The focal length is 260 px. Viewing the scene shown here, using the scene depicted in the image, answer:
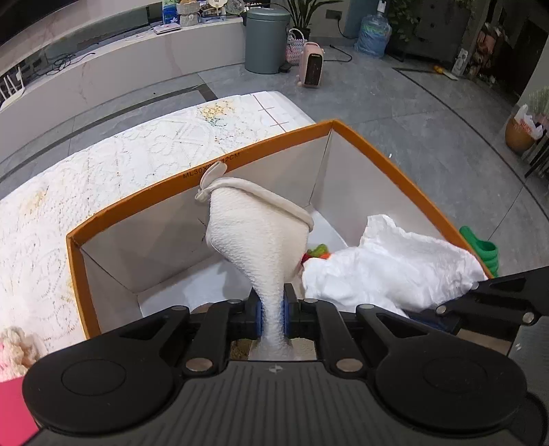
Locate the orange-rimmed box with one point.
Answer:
(166, 191)

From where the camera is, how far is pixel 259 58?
1230 mm

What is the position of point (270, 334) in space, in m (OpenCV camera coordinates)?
(-0.002, 0.048, 0.110)

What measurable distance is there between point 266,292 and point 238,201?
52 mm

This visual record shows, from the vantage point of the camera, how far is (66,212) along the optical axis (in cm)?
24.3

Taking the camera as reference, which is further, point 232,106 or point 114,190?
point 232,106

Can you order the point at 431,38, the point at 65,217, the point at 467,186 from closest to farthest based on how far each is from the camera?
the point at 65,217 < the point at 467,186 < the point at 431,38

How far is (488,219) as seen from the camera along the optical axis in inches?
32.76

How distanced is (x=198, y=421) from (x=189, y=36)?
156.3 centimetres

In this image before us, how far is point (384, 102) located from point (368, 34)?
94.7cm

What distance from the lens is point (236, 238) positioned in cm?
13.2

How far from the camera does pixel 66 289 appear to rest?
19.5 centimetres

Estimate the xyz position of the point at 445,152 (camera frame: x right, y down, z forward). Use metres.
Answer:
(0.852, -0.387, 1.035)

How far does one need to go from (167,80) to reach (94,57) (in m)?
0.486

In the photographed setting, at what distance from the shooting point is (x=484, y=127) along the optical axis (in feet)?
4.368

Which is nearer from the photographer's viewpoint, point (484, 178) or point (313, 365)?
point (313, 365)

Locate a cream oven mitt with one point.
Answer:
[257, 237]

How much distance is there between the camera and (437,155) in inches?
39.77

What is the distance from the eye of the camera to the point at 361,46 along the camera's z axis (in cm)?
165.8
